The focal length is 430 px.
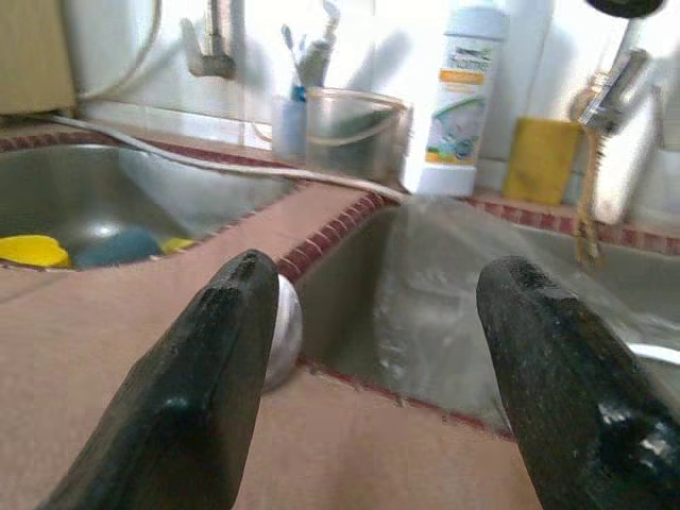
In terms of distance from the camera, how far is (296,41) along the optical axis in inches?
18.89

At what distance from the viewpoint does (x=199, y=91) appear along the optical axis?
642 millimetres

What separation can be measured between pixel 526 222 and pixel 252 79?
16.28 inches

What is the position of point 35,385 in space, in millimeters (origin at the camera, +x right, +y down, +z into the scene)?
(-123, 56, 173)

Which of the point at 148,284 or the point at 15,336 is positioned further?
the point at 148,284

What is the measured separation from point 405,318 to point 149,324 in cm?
27.4

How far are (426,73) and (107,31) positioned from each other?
1.727ft

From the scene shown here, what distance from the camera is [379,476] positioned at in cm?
14.9

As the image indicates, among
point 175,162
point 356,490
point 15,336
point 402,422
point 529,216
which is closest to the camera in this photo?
point 356,490

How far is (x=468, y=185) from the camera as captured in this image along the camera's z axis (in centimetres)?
47.0

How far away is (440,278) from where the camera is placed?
0.44 m

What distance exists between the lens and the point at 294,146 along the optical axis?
1.786ft

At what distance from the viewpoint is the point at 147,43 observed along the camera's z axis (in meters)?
0.64

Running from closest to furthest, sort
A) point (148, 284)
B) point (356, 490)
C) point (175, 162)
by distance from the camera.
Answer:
point (356, 490), point (148, 284), point (175, 162)

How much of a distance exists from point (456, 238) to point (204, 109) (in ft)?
1.43

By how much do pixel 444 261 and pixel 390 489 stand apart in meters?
0.32

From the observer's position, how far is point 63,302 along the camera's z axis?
229 millimetres

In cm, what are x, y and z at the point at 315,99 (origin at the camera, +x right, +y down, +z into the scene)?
(-2.6, -16.3, 46.9)

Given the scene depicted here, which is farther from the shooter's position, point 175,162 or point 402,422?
point 175,162

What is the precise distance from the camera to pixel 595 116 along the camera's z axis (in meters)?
0.41

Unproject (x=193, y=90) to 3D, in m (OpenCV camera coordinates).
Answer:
(-0.219, -0.237, 0.645)

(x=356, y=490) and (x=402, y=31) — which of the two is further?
(x=402, y=31)

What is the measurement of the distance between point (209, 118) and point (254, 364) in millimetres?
638
